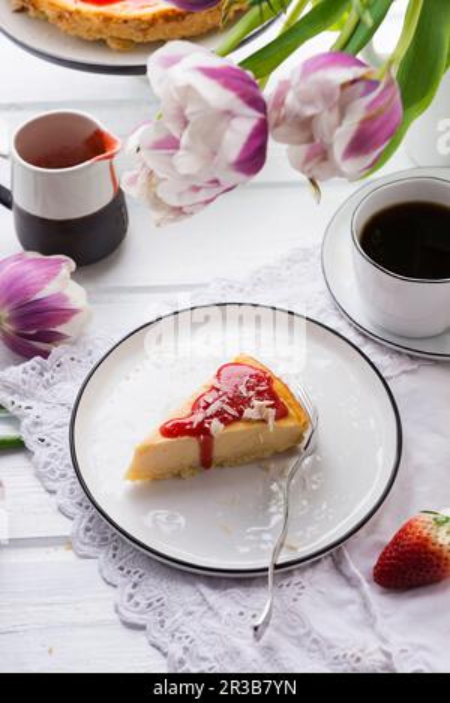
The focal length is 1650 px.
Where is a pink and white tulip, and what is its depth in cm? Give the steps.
Pixel: (197, 132)
Endpoints: (171, 221), (218, 57)
Size in the image = sqrt((218 - 171)^2 + (221 - 57)^2) = 171 px
Real size: about 8.6 cm
Depth = focal length * real size / size in the image = 1650 * 8.6 / 171 = 83.0 cm
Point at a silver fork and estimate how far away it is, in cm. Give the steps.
Pixel: (287, 486)
Endpoints: (257, 639), (311, 399)
Size in the image = sqrt((311 - 257)^2 + (639 - 399)^2) = 246 px
Real size: about 15.6 cm
Depth = focal length * real size / size in the image = 1650 * 15.6 / 246 = 104.6 cm
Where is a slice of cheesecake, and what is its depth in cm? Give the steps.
Pixel: (224, 424)
Endpoints: (128, 469), (291, 393)
Size in the image = sqrt((291 - 128)^2 + (469 - 393)^2) = 180 px
Real size: about 11.4 cm
Depth = focal length * real size / size in the image = 1650 * 11.4 / 180 = 104.5 cm
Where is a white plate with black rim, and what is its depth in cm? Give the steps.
Pixel: (248, 492)
Endpoints: (71, 432), (401, 450)
Size in the image = sqrt((401 - 71)^2 + (450 - 432)^2) = 330 px
Real size: about 21.2 cm
Depth = focal length * real size / size in the image = 1650 * 21.2 / 330 = 106.0 cm
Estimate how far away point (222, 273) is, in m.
1.19
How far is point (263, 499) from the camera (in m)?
1.03
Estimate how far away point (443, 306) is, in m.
1.09
